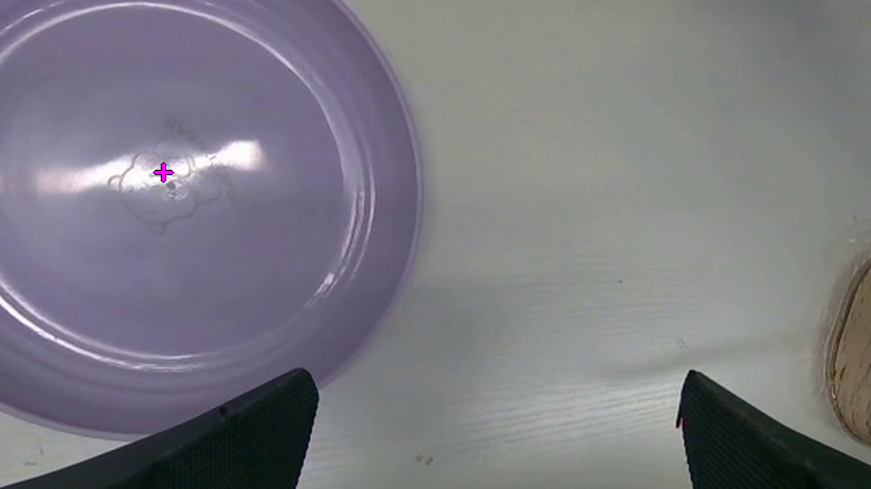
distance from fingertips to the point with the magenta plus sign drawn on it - 7.4 inches
